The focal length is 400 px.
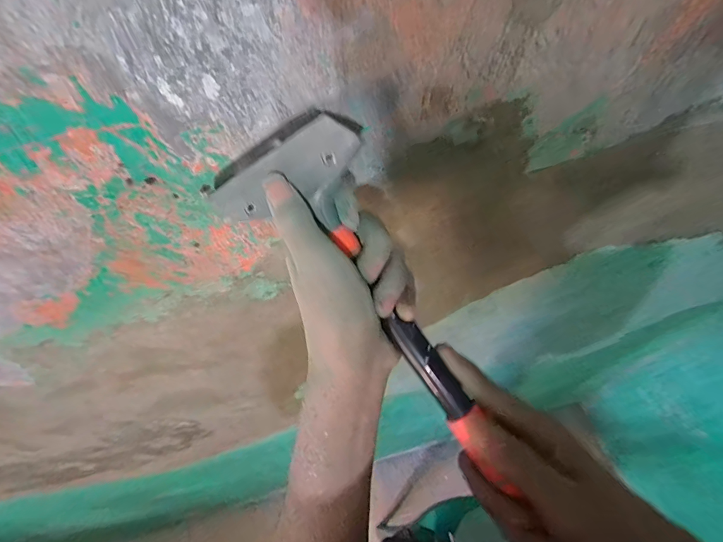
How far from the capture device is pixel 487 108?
274 mm

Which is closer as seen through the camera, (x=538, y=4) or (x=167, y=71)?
(x=167, y=71)

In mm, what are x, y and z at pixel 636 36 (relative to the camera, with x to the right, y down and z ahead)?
(181, -154, 262)

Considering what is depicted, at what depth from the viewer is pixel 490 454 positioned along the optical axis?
23.6 cm

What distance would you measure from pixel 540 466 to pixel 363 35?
10.29 inches

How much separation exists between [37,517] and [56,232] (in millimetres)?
1403

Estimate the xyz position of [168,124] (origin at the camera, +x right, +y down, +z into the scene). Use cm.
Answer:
(-10.7, -8.1, 22.0)

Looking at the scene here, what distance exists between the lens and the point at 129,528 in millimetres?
1474

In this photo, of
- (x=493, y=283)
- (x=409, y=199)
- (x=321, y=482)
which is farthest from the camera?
(x=493, y=283)

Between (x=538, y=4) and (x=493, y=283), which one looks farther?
(x=493, y=283)

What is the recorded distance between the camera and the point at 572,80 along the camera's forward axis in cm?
27.5

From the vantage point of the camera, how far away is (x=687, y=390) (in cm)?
125.9

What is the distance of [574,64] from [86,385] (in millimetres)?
546

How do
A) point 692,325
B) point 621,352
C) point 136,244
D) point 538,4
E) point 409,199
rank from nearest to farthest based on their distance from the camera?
1. point 538,4
2. point 136,244
3. point 409,199
4. point 692,325
5. point 621,352

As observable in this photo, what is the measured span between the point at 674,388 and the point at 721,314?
0.349m

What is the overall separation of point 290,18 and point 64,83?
0.112 metres

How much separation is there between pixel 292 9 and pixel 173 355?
1.245 ft

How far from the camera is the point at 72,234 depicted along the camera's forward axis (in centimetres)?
26.8

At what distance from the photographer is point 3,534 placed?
111.7 centimetres

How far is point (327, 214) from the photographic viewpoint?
236 millimetres

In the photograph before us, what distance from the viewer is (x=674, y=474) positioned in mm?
1415

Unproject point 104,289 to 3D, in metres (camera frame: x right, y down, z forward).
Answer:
(-0.208, 0.015, 0.322)

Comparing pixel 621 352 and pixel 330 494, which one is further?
pixel 621 352
